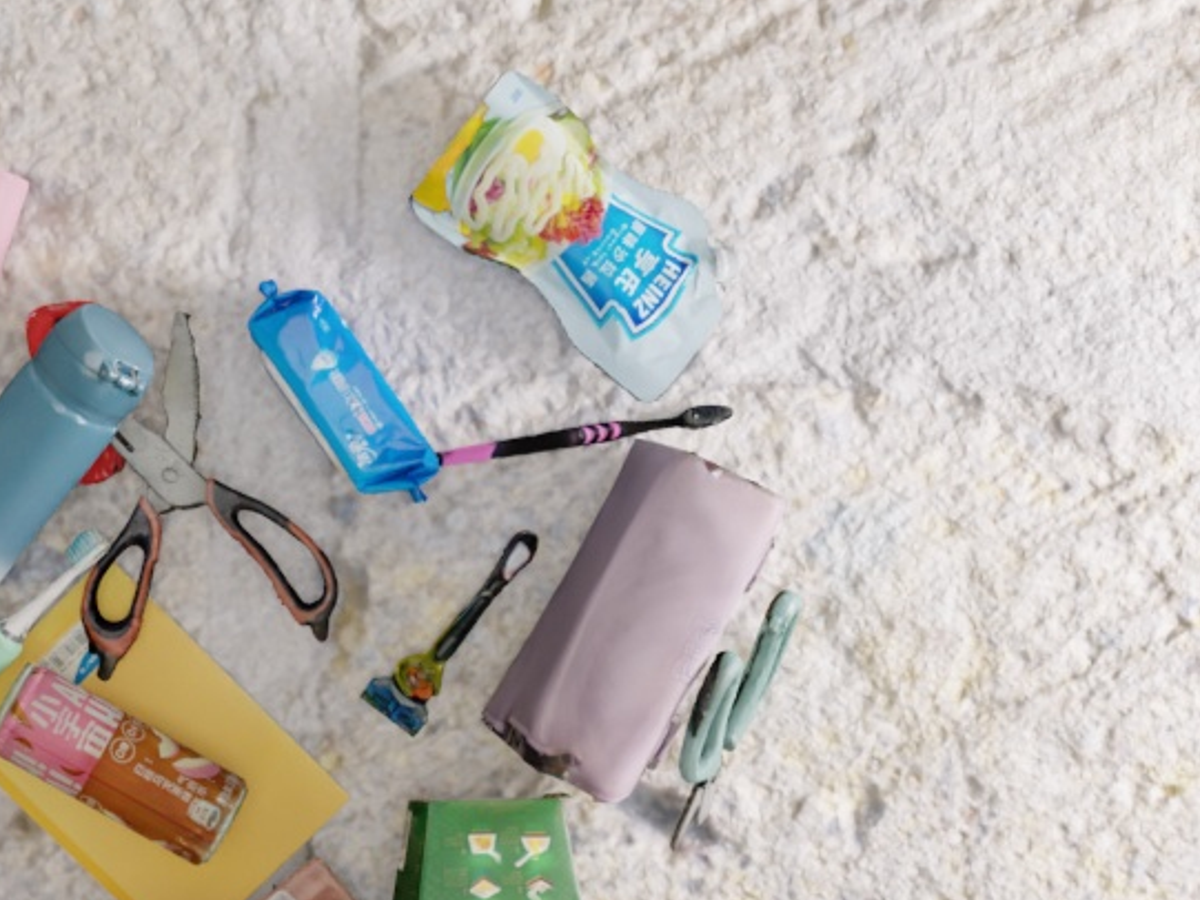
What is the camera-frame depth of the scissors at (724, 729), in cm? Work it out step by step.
Opposite edges: (798, 594), (671, 847)
True size across the line of sight ~ 16.3 cm
Size in the image = sqrt((798 - 671)**2 + (847 - 594)**2) = 283 px
Focal length ~ 2040 px
Distance = focal length * true size / size in the image = 2040 * 16.3 / 283 = 117.5 cm
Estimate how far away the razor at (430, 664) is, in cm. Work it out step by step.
Opposite edges: (523, 530), (394, 723)
True size across the line of sight ~ 13.9 cm
Size in the image = sqrt((523 - 394)**2 + (723 - 530)**2) = 232 px
Distance = focal length * true size / size in the image = 2040 * 13.9 / 232 = 122.2 cm
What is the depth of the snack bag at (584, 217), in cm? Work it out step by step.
Opposite edges: (454, 135), (708, 337)
True size across the line of sight ~ 19.0 cm
Size in the image = sqrt((708 - 454)**2 + (337 - 135)**2) = 325 px
Distance = focal length * true size / size in the image = 2040 * 19.0 / 325 = 119.3 cm
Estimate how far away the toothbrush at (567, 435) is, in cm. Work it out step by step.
Opposite edges: (438, 457), (733, 411)
True size across the line of sight ~ 17.8 cm
Size in the image = sqrt((733 - 438)**2 + (457 - 411)**2) = 299 px
Distance = focal length * true size / size in the image = 2040 * 17.8 / 299 = 121.4 cm
